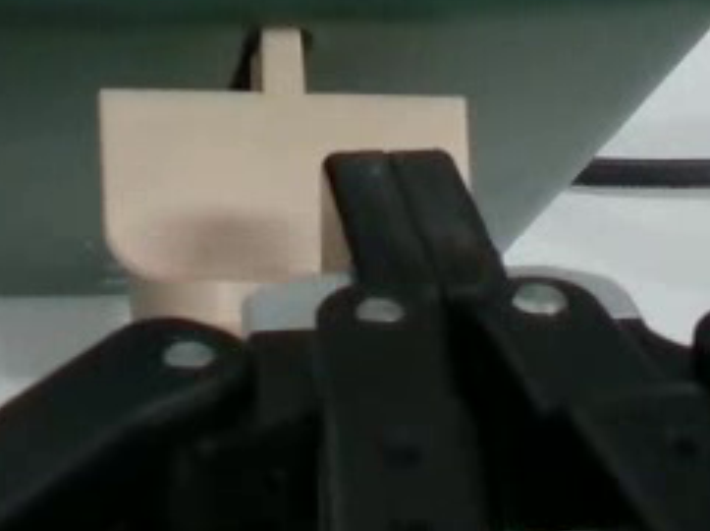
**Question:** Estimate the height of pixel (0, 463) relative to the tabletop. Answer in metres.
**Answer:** approx. 0.229 m

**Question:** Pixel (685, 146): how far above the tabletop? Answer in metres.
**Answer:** approx. 0.000 m

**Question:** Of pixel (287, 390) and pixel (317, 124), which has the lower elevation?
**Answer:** pixel (317, 124)

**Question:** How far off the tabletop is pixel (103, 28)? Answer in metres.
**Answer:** approx. 0.147 m

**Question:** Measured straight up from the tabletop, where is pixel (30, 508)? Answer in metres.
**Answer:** approx. 0.232 m

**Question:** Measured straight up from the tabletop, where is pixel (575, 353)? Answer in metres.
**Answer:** approx. 0.222 m

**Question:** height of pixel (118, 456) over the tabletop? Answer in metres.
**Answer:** approx. 0.226 m

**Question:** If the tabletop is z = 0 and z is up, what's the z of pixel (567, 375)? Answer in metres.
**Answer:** approx. 0.225 m

